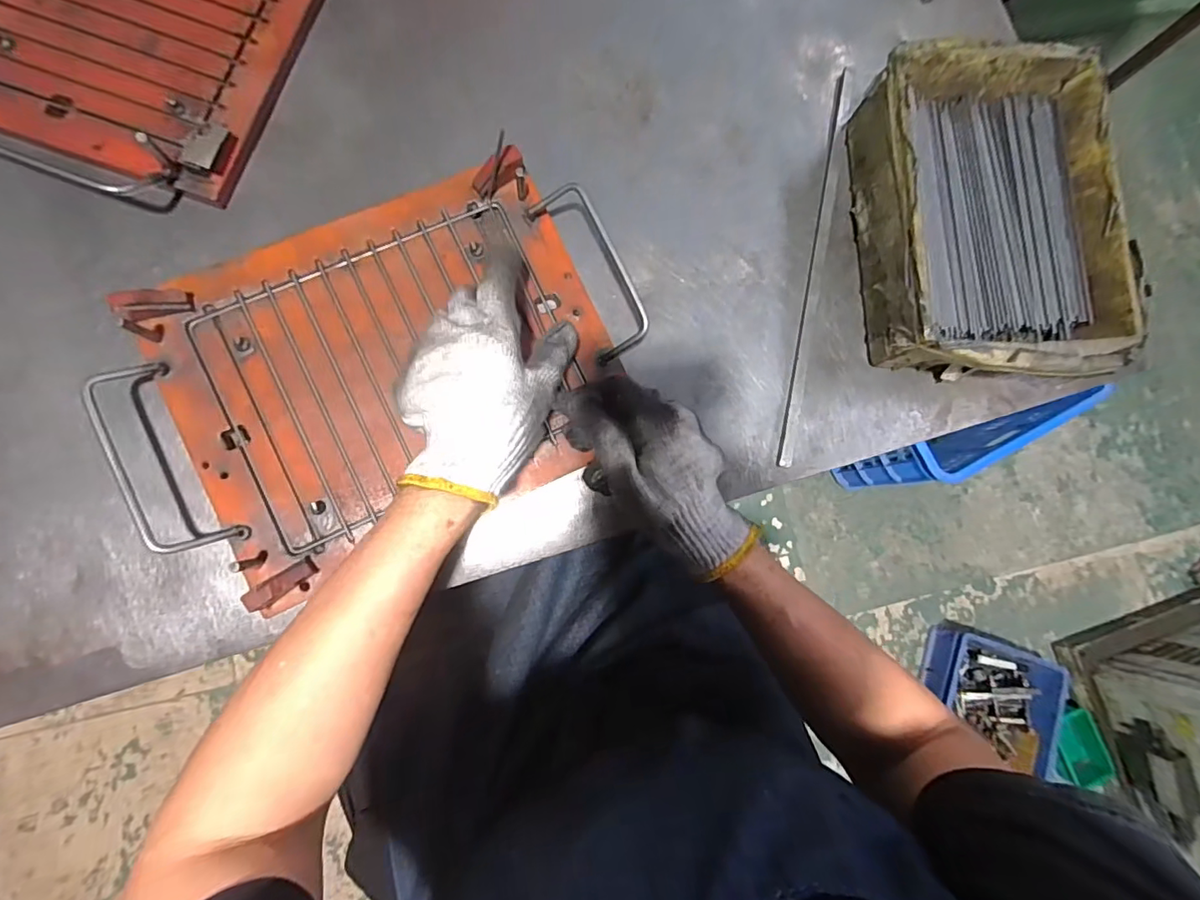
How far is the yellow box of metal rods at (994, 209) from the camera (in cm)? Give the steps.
Edge pixels: (994, 42), (994, 374)
Actual size ≈ 27.0 cm
Apparent size = 374 - 42 = 332 px
Focal length ≈ 520 px
Distance from the camera = focal length * actual size / apparent size = 520 * 27.0 / 332 = 42.3 cm
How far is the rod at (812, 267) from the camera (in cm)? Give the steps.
Edge pixels: (847, 67), (783, 469)
Actual size ≈ 34.5 cm
Apparent size = sqrt((847 - 783)^2 + (469 - 67)^2) = 407 px
Distance from the camera = focal length * actual size / apparent size = 520 * 34.5 / 407 = 44.1 cm
